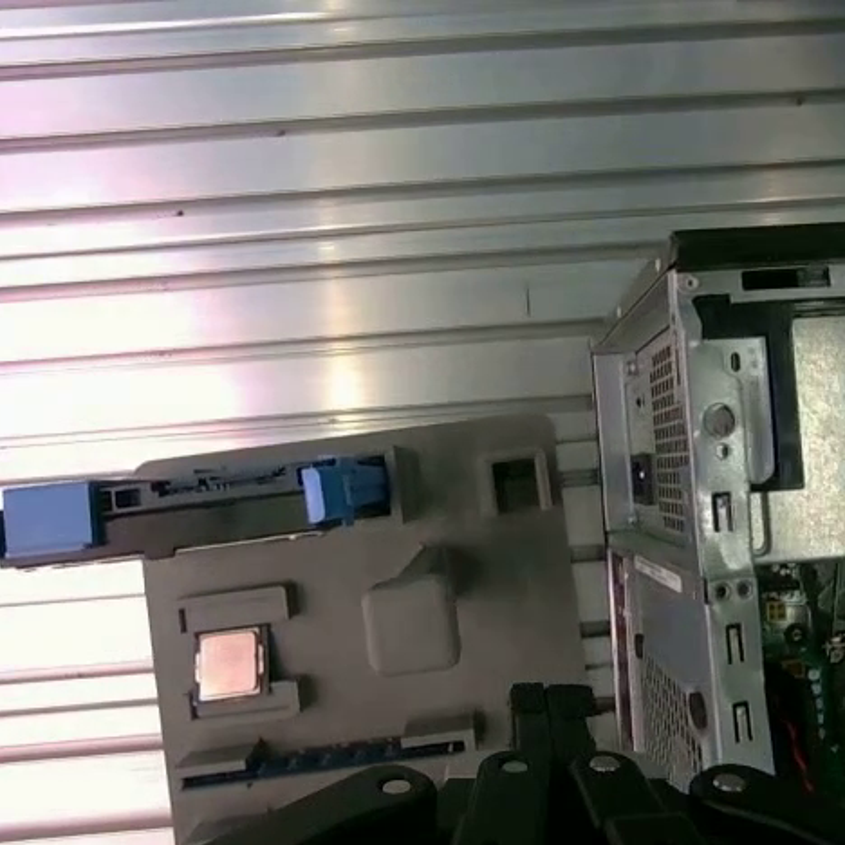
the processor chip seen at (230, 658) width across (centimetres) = 3.4
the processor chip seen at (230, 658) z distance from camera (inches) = 14.0
